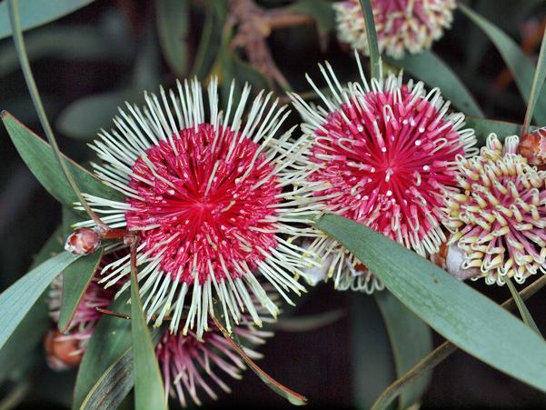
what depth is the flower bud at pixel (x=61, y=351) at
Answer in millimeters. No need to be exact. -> About 272 millimeters
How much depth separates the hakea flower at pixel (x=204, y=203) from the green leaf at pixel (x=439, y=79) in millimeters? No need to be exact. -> About 54 millimeters
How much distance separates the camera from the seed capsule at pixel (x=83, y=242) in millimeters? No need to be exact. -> About 211 millimeters
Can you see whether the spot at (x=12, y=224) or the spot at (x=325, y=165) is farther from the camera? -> The spot at (x=12, y=224)
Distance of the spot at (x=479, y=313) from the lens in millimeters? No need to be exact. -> About 193 millimeters
